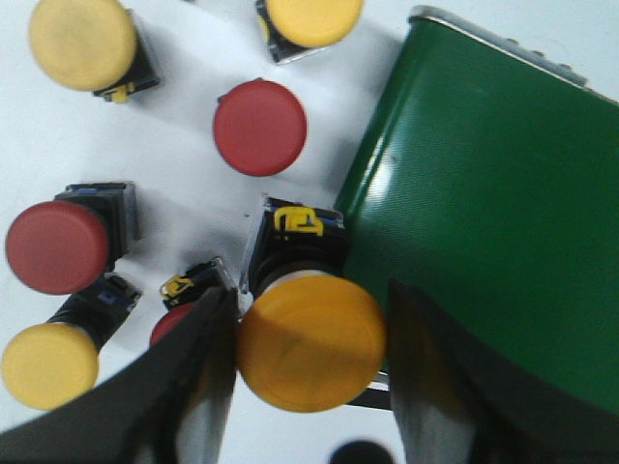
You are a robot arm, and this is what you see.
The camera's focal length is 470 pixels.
> width of the red button at [261, 123] in m? Number only.
0.037
> width of the yellow cap at [312, 335] in m? Number only.
0.037
> What's the range from the camera to the yellow cap at [312, 335] in m? Number only.
0.116
